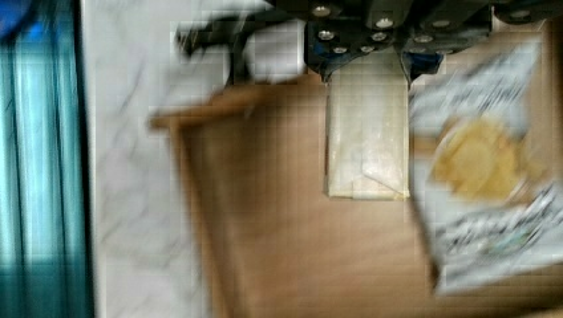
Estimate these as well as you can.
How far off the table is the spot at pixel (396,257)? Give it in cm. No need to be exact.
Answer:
2cm.
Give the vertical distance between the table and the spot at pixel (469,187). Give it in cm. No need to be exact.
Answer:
6cm.
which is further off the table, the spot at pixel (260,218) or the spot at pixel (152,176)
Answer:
The spot at pixel (260,218).
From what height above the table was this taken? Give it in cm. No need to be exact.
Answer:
40cm.
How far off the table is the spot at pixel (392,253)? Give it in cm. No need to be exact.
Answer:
2cm.
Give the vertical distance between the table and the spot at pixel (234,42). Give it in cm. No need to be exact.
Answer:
8cm.
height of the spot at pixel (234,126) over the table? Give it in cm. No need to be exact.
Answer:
3cm.
